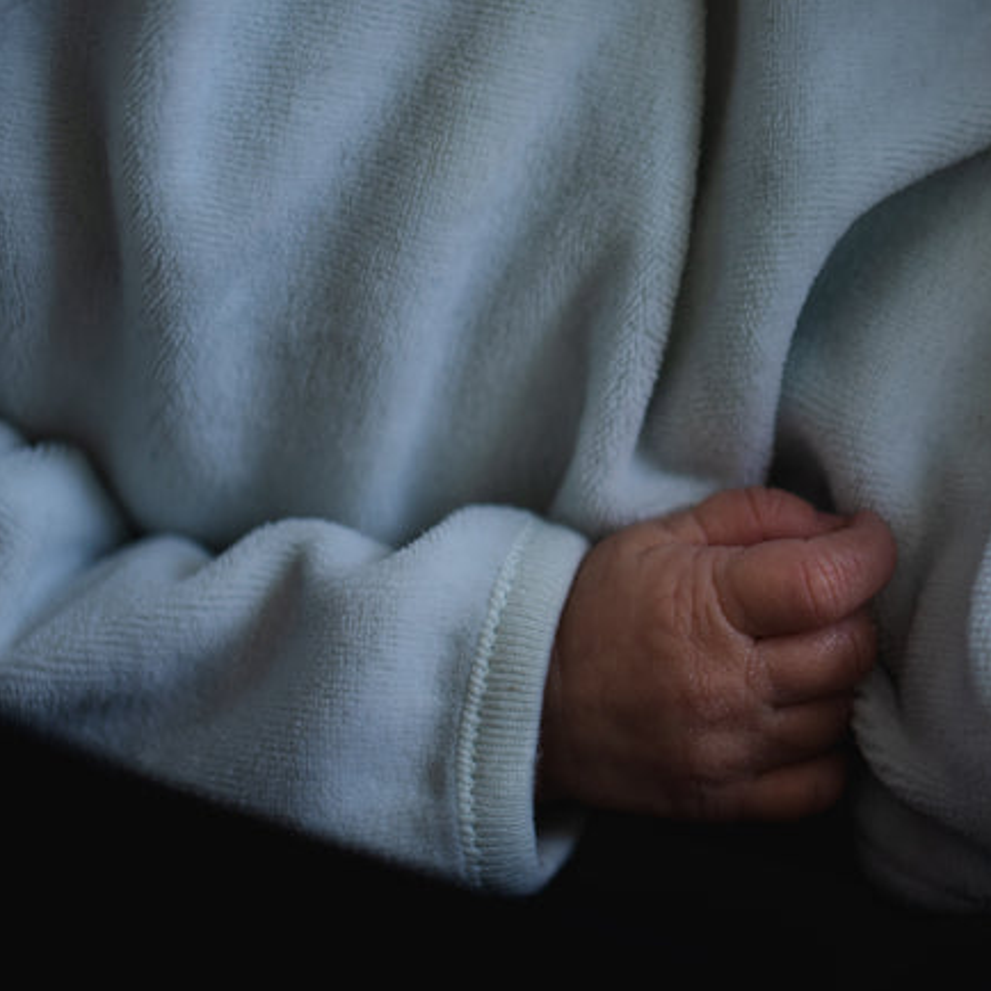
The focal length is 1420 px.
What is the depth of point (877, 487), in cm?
22.6
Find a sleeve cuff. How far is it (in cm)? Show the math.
Pixel: (517, 718)
Endpoints: (498, 891), (535, 521)
Size in the image = √((535 − 498)² + (891 − 521)²) = 372 px
True size ≈ 5.8 cm
Distance from the camera = focal length × true size / size in the image = 1420 × 5.8 / 372 = 22.1 cm
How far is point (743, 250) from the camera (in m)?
0.222
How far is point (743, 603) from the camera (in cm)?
21.9
